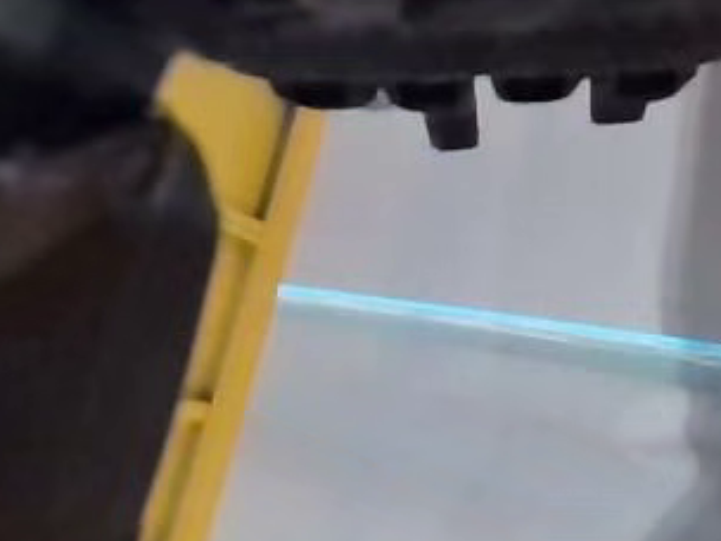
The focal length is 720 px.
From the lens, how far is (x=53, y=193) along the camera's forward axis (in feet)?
0.14

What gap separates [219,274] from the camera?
0.14 meters

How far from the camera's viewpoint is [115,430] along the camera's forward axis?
66 mm

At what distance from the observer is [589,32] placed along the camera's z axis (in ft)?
0.24

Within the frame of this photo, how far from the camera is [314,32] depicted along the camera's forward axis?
0.07 m

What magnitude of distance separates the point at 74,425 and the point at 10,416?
0.01 m

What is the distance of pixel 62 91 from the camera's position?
0.05 m

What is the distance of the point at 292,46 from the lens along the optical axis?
0.07 m

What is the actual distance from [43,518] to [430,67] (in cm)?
5.6

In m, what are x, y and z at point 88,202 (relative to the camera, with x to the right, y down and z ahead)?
(-0.016, -0.004, 0.045)

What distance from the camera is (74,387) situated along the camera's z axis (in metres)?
0.05

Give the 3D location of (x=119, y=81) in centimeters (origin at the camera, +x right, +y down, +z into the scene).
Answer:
(-1.7, -1.3, 5.2)

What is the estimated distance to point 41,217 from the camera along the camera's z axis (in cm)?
4.1

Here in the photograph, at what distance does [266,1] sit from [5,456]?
0.04m

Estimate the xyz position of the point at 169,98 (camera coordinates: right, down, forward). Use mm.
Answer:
(-39, -35, 149)
